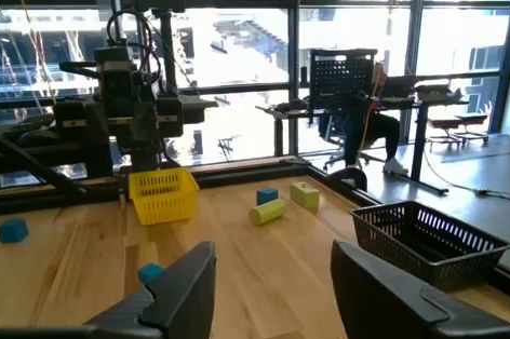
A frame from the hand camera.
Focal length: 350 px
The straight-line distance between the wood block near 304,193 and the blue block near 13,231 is 486 mm.
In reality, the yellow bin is 102 mm wide.
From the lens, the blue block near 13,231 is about 548 mm away.
